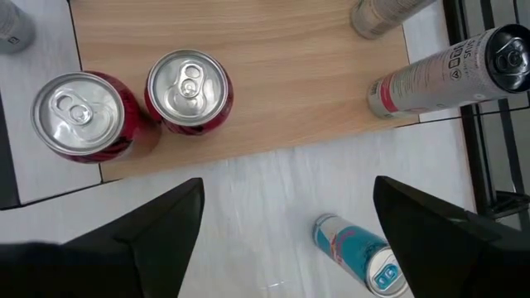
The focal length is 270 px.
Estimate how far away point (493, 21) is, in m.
0.44
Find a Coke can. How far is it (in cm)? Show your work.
Position in the image: (93, 127)
Endpoints: (88, 71), (101, 161)
Span in the image = sqrt((101 - 88)**2 + (161 - 71)**2) = 91 px
True span ~ 6.0 cm
Distance from the camera = focal length * true span / span in the image = 270 * 6.0 / 91 = 17.8 cm
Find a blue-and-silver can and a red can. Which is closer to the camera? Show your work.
Blue-and-silver can: at (359, 251), depth ~ 27.1 cm
Red can: at (188, 94), depth ~ 18.6 cm
Comparison: 18.6 < 27.1
Closer to the camera: red can
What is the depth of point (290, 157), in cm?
37.5
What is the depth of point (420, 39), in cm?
42.5
